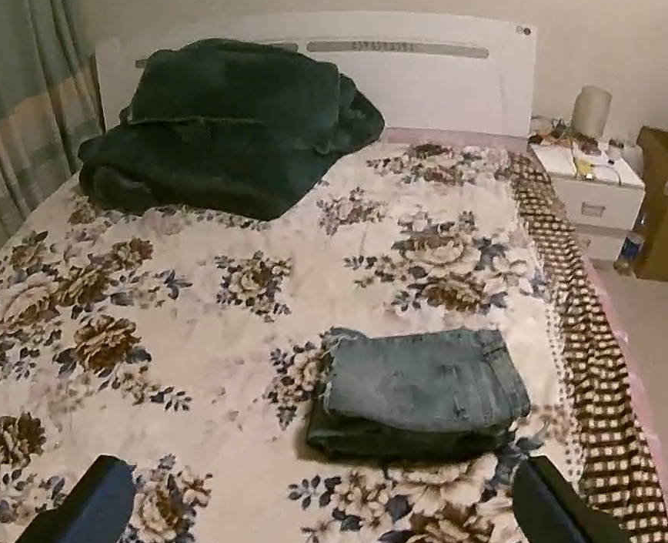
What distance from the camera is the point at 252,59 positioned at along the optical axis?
61.69 inches

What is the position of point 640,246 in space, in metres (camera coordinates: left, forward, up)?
(-1.400, 1.834, 0.151)

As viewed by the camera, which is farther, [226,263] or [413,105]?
[413,105]

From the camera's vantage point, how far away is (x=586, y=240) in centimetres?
185.1

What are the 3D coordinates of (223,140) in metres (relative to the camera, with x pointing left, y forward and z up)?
(0.339, 1.409, 0.413)

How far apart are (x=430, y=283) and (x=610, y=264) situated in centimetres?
132.9

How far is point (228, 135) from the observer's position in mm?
1420

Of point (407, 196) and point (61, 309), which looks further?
point (407, 196)

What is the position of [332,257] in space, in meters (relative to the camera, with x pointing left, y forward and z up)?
(0.003, 1.208, 0.035)

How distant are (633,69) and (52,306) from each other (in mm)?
2372

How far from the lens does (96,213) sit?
1.42 meters

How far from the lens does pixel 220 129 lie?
4.687 feet

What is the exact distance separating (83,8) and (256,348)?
184.1 centimetres

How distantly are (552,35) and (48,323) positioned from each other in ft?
6.80

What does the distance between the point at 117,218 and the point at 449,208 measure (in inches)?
40.45

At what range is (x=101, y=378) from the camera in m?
0.91

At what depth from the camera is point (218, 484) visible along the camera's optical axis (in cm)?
73.5

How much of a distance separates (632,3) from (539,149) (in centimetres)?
83.4

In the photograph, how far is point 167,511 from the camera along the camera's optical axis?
692 millimetres

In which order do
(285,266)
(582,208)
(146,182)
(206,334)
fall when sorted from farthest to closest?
1. (582,208)
2. (146,182)
3. (285,266)
4. (206,334)

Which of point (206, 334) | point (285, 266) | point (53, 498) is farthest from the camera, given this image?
point (285, 266)

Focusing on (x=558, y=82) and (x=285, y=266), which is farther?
(x=558, y=82)

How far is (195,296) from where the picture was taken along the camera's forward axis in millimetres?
1100
